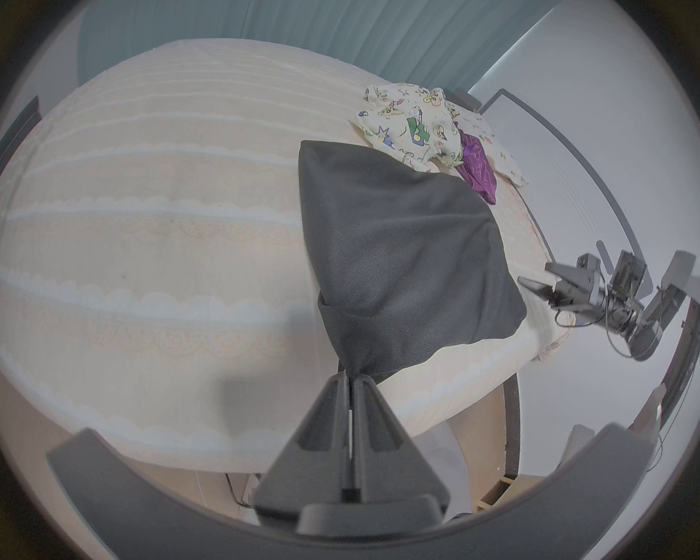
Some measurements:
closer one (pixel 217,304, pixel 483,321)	Pixel 217,304.
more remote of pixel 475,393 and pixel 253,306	Pixel 475,393.
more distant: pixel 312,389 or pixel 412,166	Pixel 412,166.
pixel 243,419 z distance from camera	81 mm.
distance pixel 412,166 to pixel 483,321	219 mm.
